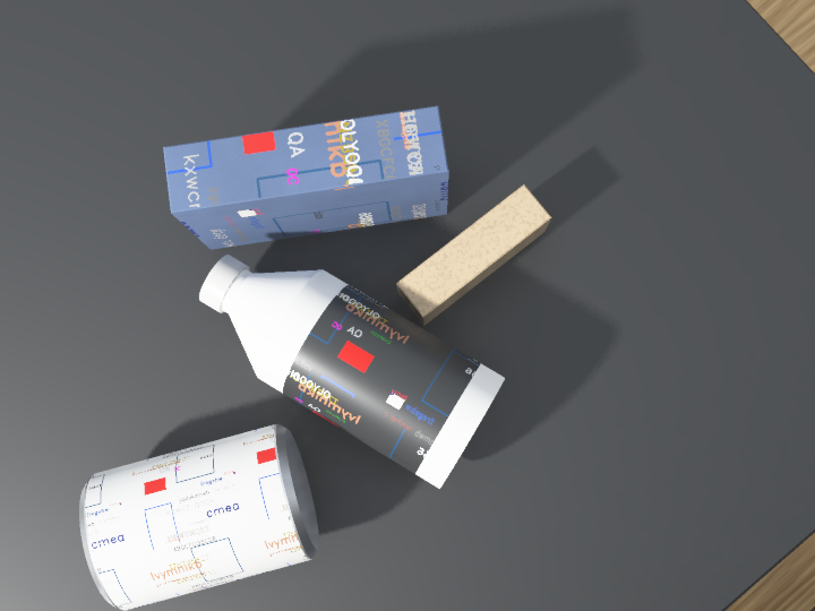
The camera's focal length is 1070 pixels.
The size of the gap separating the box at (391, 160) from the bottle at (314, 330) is 1.2 cm.
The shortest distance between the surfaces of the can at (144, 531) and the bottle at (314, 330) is 1.5 cm.
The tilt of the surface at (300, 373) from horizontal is 37 degrees.
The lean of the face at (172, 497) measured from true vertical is 70 degrees.
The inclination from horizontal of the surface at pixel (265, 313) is 34 degrees.
